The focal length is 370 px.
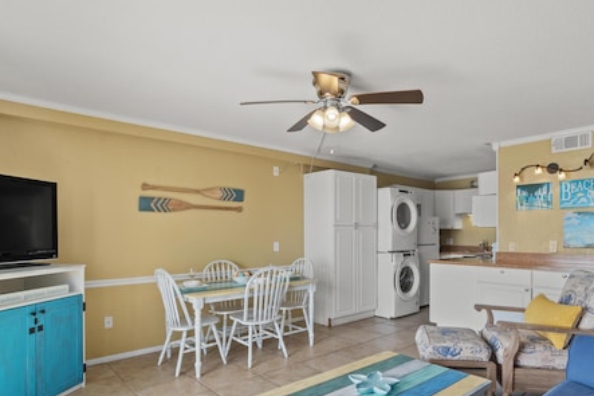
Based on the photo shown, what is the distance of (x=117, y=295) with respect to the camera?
12.5ft

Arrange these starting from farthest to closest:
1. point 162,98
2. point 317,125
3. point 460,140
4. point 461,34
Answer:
point 460,140 > point 162,98 > point 317,125 > point 461,34

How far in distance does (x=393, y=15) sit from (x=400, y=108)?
1.43 metres

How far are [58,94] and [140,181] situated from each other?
1.06 metres

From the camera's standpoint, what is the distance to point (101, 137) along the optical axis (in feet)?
12.7

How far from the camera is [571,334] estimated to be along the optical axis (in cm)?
227

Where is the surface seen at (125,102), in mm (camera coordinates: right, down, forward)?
(-1458, -806, 3437)

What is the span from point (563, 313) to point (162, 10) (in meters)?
3.19

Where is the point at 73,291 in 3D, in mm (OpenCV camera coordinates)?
(-1815, 789, 3170)

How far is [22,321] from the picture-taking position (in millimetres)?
2702

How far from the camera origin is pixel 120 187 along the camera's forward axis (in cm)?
392

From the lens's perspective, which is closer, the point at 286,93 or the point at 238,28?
the point at 238,28

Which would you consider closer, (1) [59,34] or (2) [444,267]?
(1) [59,34]

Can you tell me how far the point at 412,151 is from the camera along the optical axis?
493cm

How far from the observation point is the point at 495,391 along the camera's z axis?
2509 millimetres

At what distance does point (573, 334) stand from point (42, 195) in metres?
4.16

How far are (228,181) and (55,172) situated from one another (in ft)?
5.60

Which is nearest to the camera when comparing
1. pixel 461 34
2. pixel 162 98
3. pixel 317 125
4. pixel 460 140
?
pixel 461 34

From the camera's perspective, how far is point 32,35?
237 cm

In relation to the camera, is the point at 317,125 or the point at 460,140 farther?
the point at 460,140

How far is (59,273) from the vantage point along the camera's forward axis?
10.6 feet

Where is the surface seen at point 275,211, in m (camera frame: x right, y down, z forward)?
(-0.26, 0.20, 5.06)

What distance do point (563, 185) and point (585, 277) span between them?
1.57m
